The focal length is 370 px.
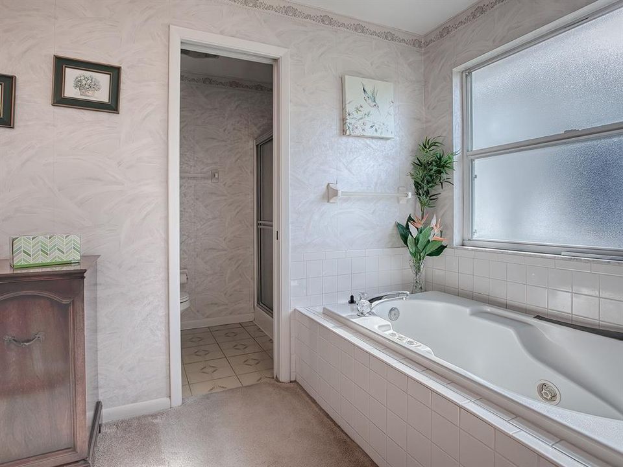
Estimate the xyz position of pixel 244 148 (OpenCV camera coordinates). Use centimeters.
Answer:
(-70, -88, 383)

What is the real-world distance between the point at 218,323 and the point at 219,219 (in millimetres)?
1057

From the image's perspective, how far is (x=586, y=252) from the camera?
1.94 meters

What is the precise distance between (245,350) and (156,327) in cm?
110

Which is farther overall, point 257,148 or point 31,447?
point 257,148

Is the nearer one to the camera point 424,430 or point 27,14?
point 424,430

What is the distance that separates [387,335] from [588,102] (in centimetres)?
161

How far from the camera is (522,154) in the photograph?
2.27m

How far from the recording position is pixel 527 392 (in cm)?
176

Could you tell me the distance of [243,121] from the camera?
3.81 m

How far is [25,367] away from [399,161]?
2.45 m

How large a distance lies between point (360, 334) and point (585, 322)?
3.71 feet

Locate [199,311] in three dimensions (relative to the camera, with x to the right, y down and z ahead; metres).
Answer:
(-1.12, 0.78, 3.71)

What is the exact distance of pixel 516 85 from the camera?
7.58 feet

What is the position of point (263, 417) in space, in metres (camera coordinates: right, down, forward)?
(-0.26, 1.00, 2.02)

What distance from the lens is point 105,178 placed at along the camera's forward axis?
195 centimetres

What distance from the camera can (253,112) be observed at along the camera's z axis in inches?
152

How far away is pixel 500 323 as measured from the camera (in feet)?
6.63

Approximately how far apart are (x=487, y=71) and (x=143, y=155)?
2.27 m

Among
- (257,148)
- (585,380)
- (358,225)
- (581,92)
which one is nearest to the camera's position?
(585,380)

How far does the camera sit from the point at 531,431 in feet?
3.41

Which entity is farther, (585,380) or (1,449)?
(585,380)

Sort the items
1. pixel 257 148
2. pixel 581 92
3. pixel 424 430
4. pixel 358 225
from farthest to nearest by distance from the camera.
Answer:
1. pixel 257 148
2. pixel 358 225
3. pixel 581 92
4. pixel 424 430
